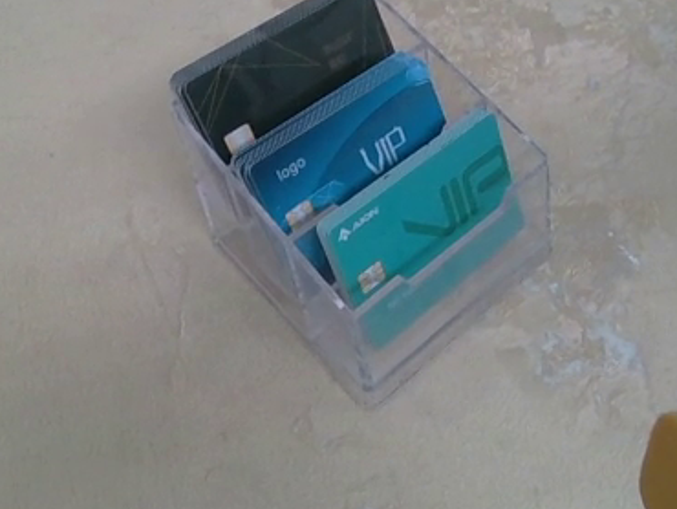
By my estimate, pixel 467,129 is 26.9 centimeters from the camera.
Out of pixel 315,398 and pixel 32,129, closest to the camera is pixel 315,398.
The range from the camera to pixel 500,405 is 27.0 centimeters.
The distance from the camera to pixel 670,165 comes out to 33.4 centimeters.
